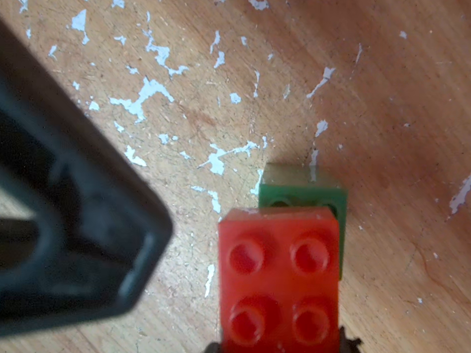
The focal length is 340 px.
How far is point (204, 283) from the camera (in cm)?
19.7
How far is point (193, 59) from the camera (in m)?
0.186
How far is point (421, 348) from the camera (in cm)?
20.2
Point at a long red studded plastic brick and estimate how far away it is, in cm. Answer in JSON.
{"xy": [276, 243], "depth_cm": 8.2}
